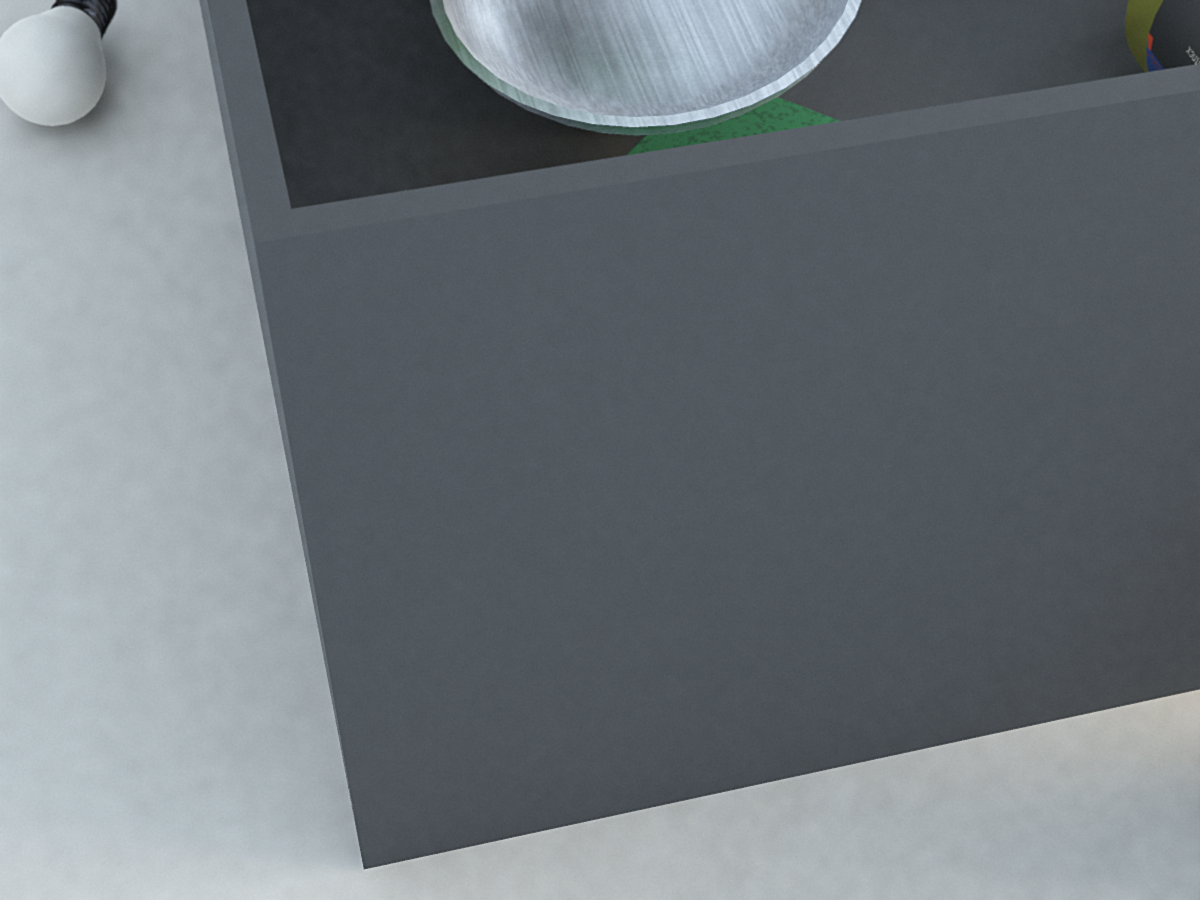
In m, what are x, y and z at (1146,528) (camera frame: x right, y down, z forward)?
(0.107, 0.015, 0.383)

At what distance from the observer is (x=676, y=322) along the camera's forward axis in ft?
1.019

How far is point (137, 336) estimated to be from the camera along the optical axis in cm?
51.1

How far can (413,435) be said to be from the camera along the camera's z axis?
315mm

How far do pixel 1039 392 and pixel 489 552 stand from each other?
3.96 inches

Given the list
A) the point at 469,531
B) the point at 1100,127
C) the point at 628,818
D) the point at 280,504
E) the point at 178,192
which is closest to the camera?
the point at 1100,127

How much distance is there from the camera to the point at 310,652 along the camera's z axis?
1.447ft

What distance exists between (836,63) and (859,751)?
0.808 ft

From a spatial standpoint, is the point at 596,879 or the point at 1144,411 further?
the point at 596,879

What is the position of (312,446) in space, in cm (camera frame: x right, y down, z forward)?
(-4.6, -0.1, 31.1)

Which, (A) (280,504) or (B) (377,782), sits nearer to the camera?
(B) (377,782)

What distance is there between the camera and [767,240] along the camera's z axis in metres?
0.303

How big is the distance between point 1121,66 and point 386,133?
219 mm

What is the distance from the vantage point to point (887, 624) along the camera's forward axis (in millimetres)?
386

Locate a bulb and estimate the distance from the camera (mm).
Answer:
(56, 61), 549 mm

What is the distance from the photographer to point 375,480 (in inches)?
12.60

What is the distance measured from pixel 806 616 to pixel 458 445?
91 mm

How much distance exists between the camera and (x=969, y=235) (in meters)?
0.313
